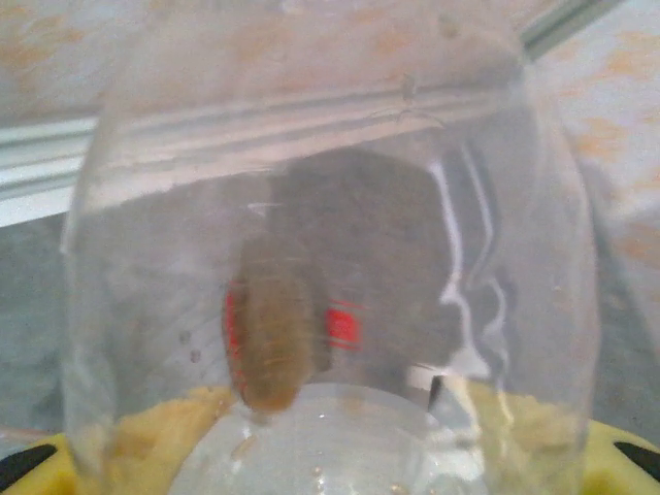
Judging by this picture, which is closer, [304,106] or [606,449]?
[606,449]

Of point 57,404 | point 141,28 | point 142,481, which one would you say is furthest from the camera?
point 141,28

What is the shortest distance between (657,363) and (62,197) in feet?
2.205

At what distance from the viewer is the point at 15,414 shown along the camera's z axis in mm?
201

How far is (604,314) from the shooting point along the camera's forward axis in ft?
1.592

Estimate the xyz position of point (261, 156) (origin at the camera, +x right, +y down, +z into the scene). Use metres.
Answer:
(-0.034, -0.050, 0.219)

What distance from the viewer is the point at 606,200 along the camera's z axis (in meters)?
0.517

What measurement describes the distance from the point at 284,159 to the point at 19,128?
171 mm

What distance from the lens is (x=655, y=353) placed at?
0.523m

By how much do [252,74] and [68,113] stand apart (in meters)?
0.140

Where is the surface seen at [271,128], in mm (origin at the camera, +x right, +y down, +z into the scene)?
(-30, -68, 228)

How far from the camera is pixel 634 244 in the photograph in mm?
508

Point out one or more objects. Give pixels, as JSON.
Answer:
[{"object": "clear plastic bottle", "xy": [330, 258]}]

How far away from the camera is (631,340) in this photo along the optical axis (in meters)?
0.501

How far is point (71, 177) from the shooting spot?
0.818 feet

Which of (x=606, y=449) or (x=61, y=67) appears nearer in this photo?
(x=606, y=449)

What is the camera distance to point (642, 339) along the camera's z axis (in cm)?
51.5

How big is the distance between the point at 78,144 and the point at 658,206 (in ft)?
1.953
